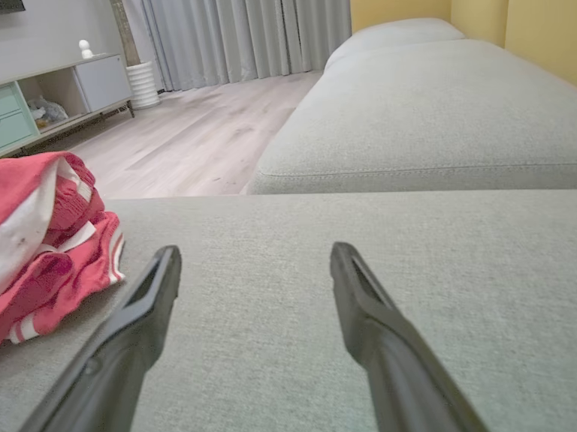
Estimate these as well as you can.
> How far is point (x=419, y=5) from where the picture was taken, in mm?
2388 mm
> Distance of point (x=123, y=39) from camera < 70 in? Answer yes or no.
no
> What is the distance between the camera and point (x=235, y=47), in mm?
3507 mm
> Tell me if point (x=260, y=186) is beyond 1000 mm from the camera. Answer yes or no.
no
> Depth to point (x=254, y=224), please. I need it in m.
0.332 m
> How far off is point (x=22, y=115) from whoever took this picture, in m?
1.945 m
